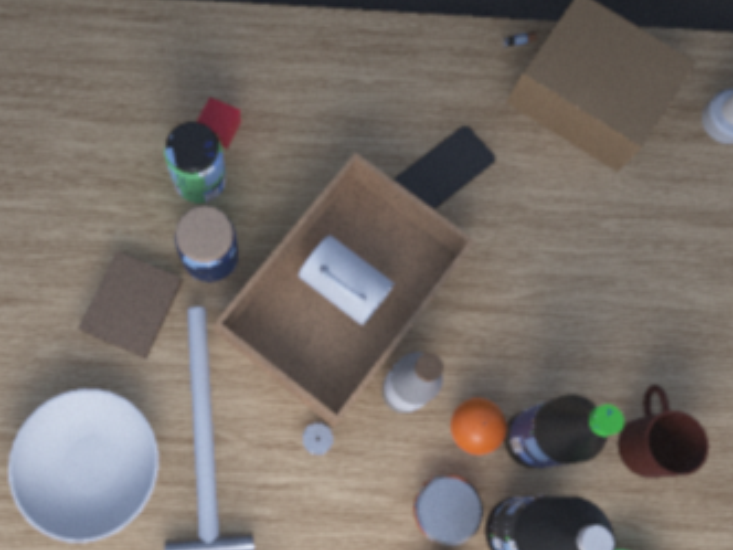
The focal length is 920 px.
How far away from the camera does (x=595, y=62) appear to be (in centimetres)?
128.3

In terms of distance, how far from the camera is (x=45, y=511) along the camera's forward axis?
1152 millimetres

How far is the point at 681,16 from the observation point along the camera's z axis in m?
1.470

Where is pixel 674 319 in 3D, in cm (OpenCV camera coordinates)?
(42.1, 5.9, 130.8)

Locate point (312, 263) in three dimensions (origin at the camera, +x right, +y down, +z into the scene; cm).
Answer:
(-7.3, -1.6, 121.0)

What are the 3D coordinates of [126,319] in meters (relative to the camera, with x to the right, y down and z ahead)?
(-0.321, 0.058, 1.218)

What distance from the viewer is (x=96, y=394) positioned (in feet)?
3.842

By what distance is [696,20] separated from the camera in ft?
4.863

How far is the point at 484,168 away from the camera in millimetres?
1328

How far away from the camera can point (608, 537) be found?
0.923 m

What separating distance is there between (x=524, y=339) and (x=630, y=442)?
0.614ft

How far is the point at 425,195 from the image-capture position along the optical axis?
1.310 metres

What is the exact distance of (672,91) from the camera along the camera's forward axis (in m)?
1.282

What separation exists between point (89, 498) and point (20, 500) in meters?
0.085
